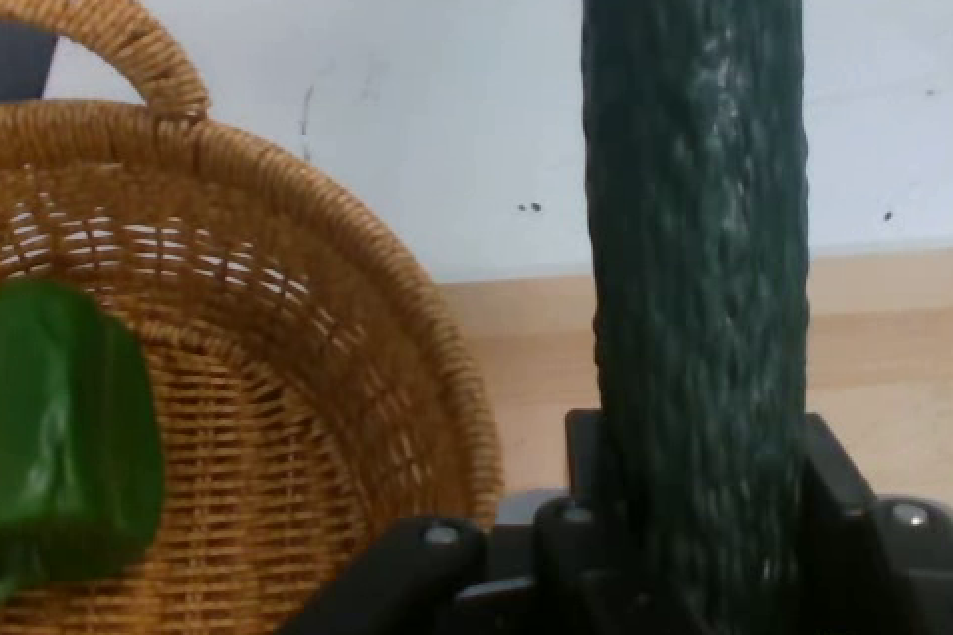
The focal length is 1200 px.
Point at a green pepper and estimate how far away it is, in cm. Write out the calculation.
Location: (8, 452)
Edges: (11, 281), (11, 598)
Size in pixels = 598 - 281 = 317 px
Actual size ≈ 8.3 cm
Distance = focal length · actual size / size in pixels = 1200 · 8.3 / 317 = 31.4 cm
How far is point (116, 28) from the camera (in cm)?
30.9
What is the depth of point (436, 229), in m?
0.411
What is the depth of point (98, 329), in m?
0.336
